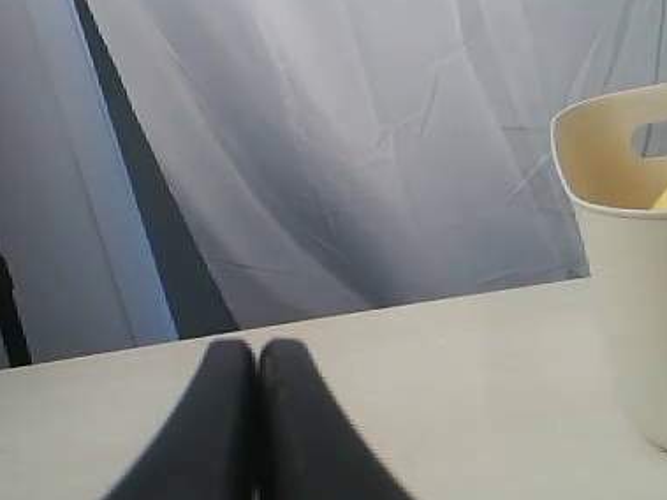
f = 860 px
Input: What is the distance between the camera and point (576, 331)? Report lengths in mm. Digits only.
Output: 629
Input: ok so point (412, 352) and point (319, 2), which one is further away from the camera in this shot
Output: point (319, 2)
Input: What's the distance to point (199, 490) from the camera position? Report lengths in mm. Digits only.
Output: 80
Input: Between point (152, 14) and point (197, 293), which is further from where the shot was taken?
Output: point (197, 293)
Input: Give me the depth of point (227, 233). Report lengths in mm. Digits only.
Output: 1002
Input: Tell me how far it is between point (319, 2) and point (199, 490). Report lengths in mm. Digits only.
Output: 757
